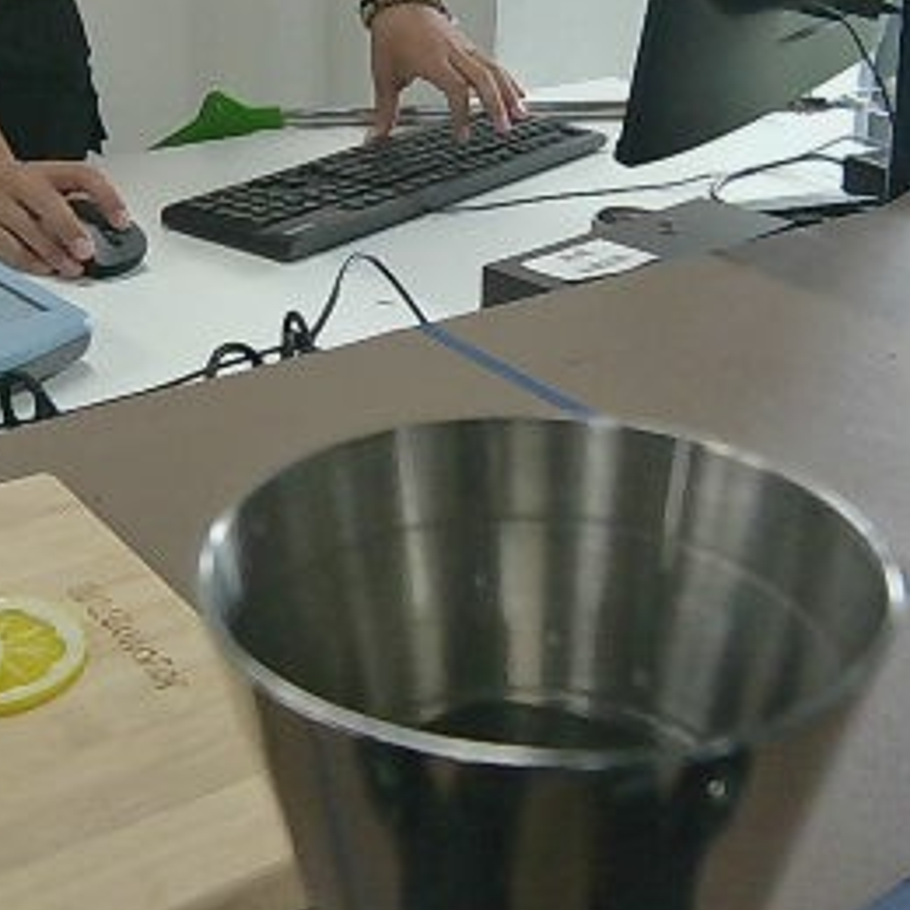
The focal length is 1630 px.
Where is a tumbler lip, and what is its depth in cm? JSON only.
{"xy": [218, 586], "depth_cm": 14.0}
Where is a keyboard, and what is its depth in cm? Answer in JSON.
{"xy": [334, 201], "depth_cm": 128.9}
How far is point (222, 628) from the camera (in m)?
0.136
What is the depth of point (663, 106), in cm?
98.0
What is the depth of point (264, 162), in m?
1.443
